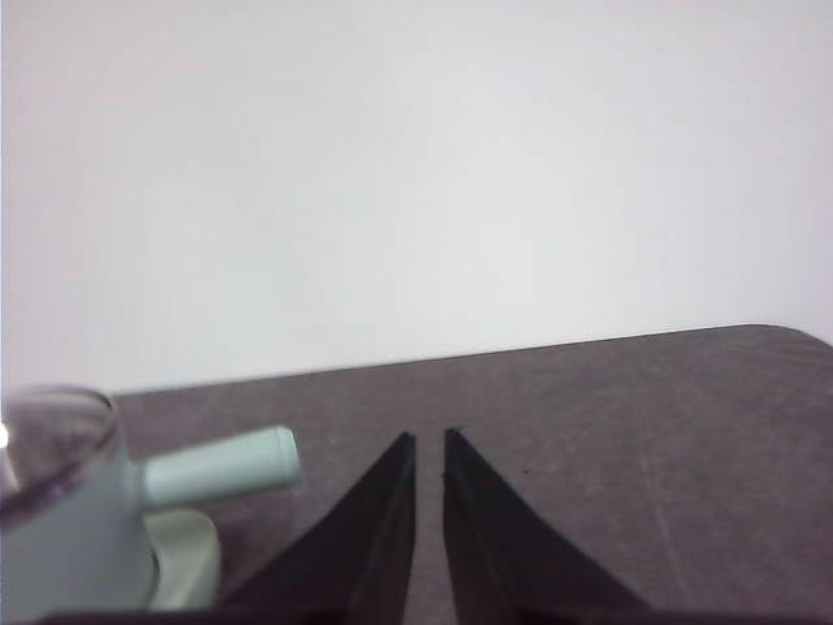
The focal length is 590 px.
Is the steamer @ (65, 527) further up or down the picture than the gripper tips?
down
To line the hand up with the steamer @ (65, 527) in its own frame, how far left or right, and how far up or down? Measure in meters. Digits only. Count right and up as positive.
(-0.154, -0.104)
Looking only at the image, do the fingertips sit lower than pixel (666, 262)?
yes
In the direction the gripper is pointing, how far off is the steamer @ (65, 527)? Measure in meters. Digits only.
0.096
